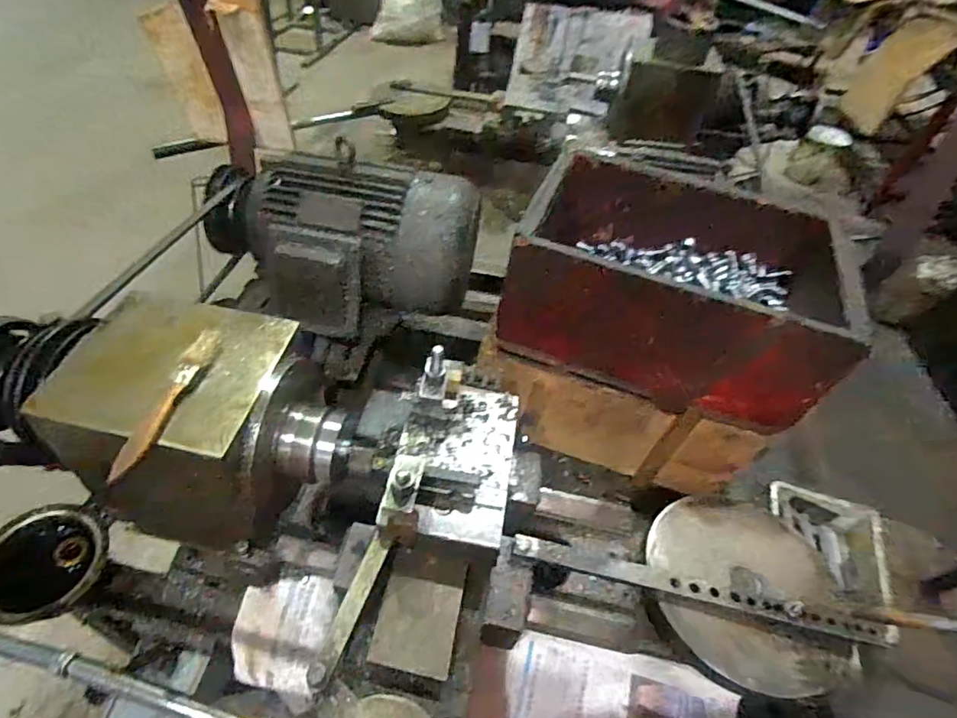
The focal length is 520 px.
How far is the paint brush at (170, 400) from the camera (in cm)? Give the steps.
Edge pixels: (215, 329), (112, 484)
Actual size across the view ~ 14.7 cm
Size in the image = sqrt((215 - 112)**2 + (484 - 329)**2) = 186 px
Distance = focal length * actual size / size in the image = 520 * 14.7 / 186 = 41.1 cm
